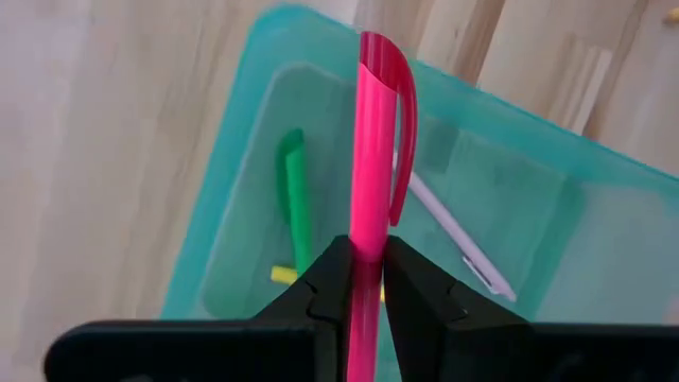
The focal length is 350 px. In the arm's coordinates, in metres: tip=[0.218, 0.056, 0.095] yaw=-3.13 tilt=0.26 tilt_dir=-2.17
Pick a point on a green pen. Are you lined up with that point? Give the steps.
Green pen: at (296, 202)
Where the gripper would land: (333, 200)
Error right in the image ≈ -0.023 m
Error up in the image ≈ 0.000 m
Image right, in the arm's axes = (cos(yaw), sin(yaw)) = (cos(-3.13), sin(-3.13)) = (-1.000, -0.012)
Image up, in the arm's axes = (-sin(yaw), cos(yaw)) = (0.012, -1.000)
Move = error right × image right + error up × image up = -0.023 × (-1.000, -0.012) + 0.000 × (0.012, -1.000) = (0.023, 0.000) m
Target = tip + move = (0.218, 0.056) + (0.023, 0.000) = (0.241, 0.056) m
Length of the move = √(0.023² + 0.000²) = 0.023 m
Lined up (within 0.02 m)? 0.023 ≥ 0.02, so no
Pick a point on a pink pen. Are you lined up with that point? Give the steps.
Pink pen: at (371, 159)
Where the gripper would land: (333, 200)
Error right in the image ≈ -0.003 m
Error up in the image ≈ 0.030 m
Image right, in the arm's axes = (cos(yaw), sin(yaw)) = (cos(-3.13), sin(-3.13)) = (-1.000, -0.012)
Image up, in the arm's axes = (-sin(yaw), cos(yaw)) = (0.012, -1.000)
Move = error right × image right + error up × image up = -0.003 × (-1.000, -0.012) + 0.030 × (0.012, -1.000) = (0.003, -0.030) m
Target = tip + move = (0.218, 0.056) + (0.003, -0.030) = (0.221, 0.026) m
Length of the move = √(0.003² + (-0.030)²) = 0.030 m
Lined up (within 0.02 m)? 0.030 ≥ 0.02, so no
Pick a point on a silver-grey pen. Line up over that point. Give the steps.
Silver-grey pen: at (451, 232)
Where the gripper would land: (333, 200)
Error right in the image ≈ 0.080 m
Error up in the image ≈ -0.025 m
Image right, in the arm's axes = (cos(yaw), sin(yaw)) = (cos(-3.13), sin(-3.13)) = (-1.000, -0.012)
Image up, in the arm's axes = (-sin(yaw), cos(yaw)) = (0.012, -1.000)
Move = error right × image right + error up × image up = 0.080 × (-1.000, -0.012) + (-0.025) × (0.012, -1.000) = (-0.080, 0.024) m
Target = tip + move = (0.218, 0.056) + (-0.080, 0.024) = (0.138, 0.080) m
Length of the move = √((-0.080)² + 0.024²) = 0.084 m
Lined up already (within 0.02 m)? 0.084 ≥ 0.02, so no
